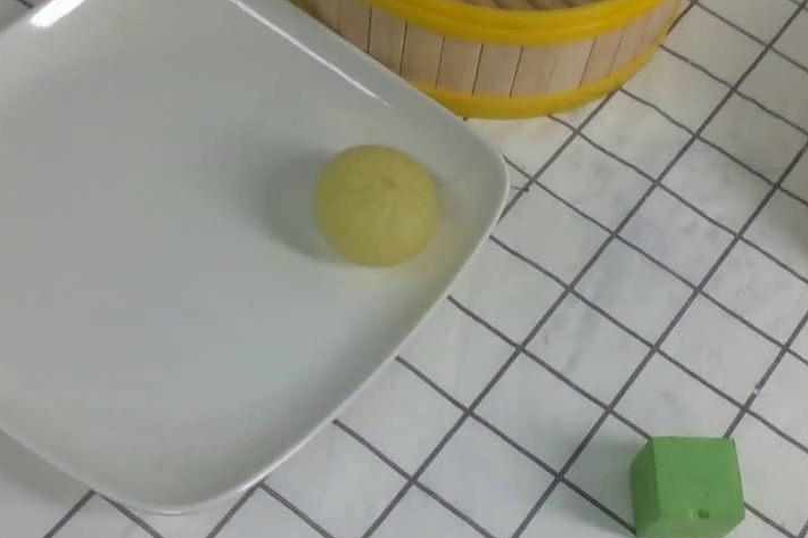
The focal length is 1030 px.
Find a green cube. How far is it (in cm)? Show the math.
Pixel: (686, 469)
Endpoints: (632, 489), (741, 489)
Size in pixels = 741 − 632 = 109 px
Physical size ≈ 4.3 cm
Depth = focal length × physical size / size in pixels = 1030 × 4.3 / 109 = 40.6 cm
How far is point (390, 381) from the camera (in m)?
0.445
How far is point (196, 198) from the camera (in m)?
0.470
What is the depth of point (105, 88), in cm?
49.2
